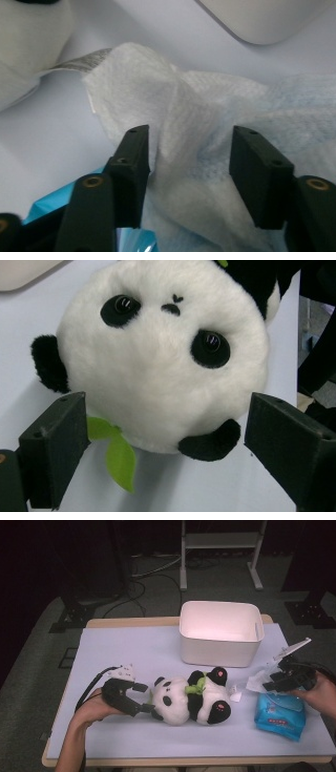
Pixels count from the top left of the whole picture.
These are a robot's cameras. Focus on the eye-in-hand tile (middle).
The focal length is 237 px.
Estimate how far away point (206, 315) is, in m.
0.119
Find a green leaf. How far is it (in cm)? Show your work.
Position in the image: (113, 449)
Edges: (96, 417), (132, 480)
Size in the image = sqrt((132 - 96)**2 + (480 - 417)**2) = 73 px
Actual size ~ 4.0 cm
Distance = focal length * actual size / size in the image = 237 * 4.0 / 73 = 13.0 cm
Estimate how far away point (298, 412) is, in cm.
8.1
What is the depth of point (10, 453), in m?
0.065
